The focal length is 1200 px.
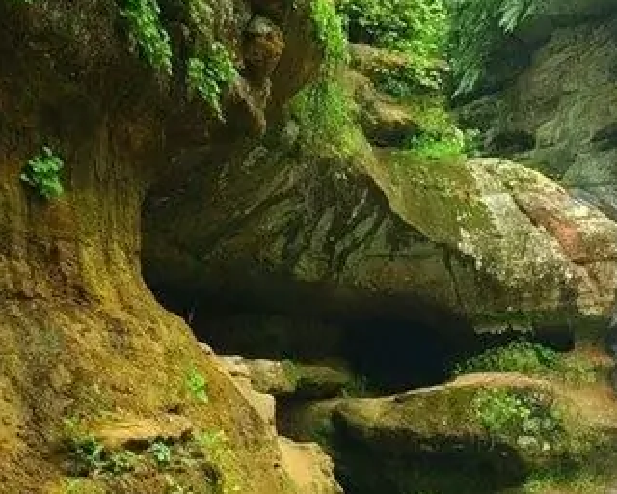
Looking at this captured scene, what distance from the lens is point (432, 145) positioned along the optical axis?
16.5m

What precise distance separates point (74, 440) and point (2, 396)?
389 mm

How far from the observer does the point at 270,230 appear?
14.9 meters

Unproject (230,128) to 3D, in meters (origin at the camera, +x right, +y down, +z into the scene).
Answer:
(-0.50, -0.76, 7.80)

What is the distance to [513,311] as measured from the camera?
652 inches

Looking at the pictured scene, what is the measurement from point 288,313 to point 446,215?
2.63 metres

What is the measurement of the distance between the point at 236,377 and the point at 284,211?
6.82 metres

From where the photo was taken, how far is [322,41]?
8643mm

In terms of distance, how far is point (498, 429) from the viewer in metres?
15.7

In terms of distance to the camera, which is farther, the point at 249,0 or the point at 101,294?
the point at 249,0

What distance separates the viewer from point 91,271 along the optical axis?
21.3ft

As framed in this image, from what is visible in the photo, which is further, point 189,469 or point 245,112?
point 245,112

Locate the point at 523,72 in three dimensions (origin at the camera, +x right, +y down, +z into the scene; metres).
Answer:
(4.26, -3.45, 23.90)

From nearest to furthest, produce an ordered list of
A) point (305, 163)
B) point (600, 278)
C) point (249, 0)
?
point (249, 0) → point (305, 163) → point (600, 278)

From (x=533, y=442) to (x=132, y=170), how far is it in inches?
388

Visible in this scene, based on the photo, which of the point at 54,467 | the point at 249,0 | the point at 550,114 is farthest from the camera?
the point at 550,114

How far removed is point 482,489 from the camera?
16.2 meters

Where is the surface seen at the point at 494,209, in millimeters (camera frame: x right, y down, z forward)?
(2543, -512, 16397)

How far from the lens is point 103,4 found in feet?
20.6

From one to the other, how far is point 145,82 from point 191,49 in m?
0.41

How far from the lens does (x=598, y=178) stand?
21.0 m

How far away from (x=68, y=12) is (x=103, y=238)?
1305mm

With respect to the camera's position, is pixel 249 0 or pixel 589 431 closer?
pixel 249 0
